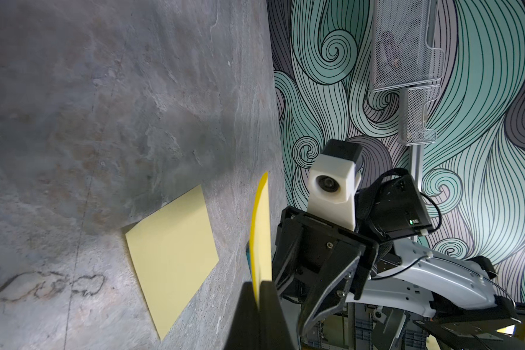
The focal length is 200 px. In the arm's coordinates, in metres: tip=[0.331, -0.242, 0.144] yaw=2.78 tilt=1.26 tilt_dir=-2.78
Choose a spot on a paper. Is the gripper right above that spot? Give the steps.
Paper: at (170, 241)
Going straight down, the gripper lands at: (86, 267)
Offset right in the image ≈ 0.080 m
Offset up in the image ≈ 0.012 m
Image right, in the arm's axes = (cos(yaw), sin(yaw)) = (cos(2.78), sin(2.78)) = (-0.935, 0.354)
Image up, in the arm's axes = (-sin(yaw), cos(yaw)) = (-0.354, -0.935)
Move = offset right × image right + offset up × image up = 0.080 × (-0.935, 0.354) + 0.012 × (-0.354, -0.935) = (-0.079, 0.017) m
Target = tip + move = (0.331, -0.242) + (-0.079, 0.017) = (0.252, -0.225) m
Distance to move = √((-0.079)² + 0.017²) = 0.081 m
Lined up (within 0.02 m)? 0.081 ≥ 0.02, so no
